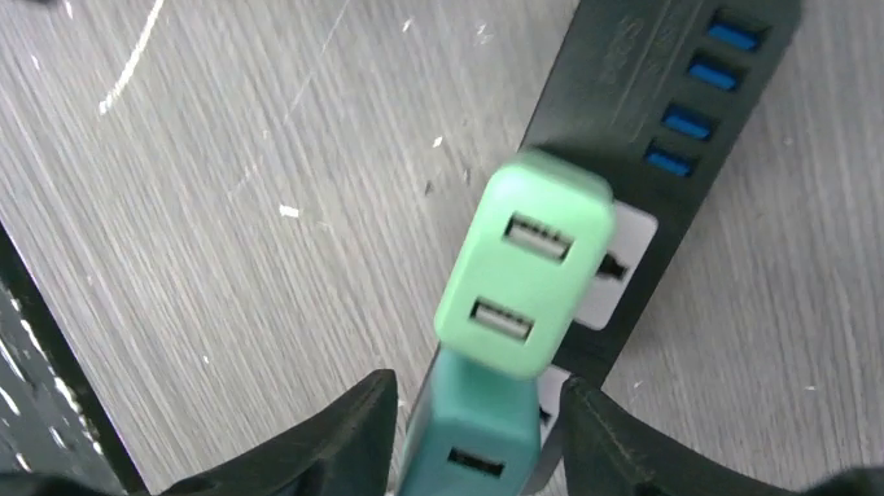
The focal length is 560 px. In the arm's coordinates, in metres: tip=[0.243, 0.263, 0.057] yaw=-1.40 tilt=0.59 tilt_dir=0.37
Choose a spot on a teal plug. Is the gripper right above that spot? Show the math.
Teal plug: pixel (467, 475)
Where the gripper would land: (474, 382)
Gap right in the image ≈ 0.003 m
Gap up in the image ≈ -0.009 m
Image right, in the arm's axes = (cos(yaw), sin(yaw)) = (cos(-1.40), sin(-1.40)) = (0.170, -0.985)
Image up, in the arm's axes = (-sin(yaw), cos(yaw)) = (0.985, 0.170)
Move = gap right · image right + gap up · image up = 0.003 · (0.170, -0.985) + (-0.009) · (0.985, 0.170) = (-0.008, -0.004) m
Goal = tip + move = (0.243, 0.263) + (-0.008, -0.004) = (0.235, 0.259) m
Distance to move = √((-0.008)² + (-0.004)²) = 0.009 m
Lined up (within 0.02 m)? 0.009 < 0.02, so yes
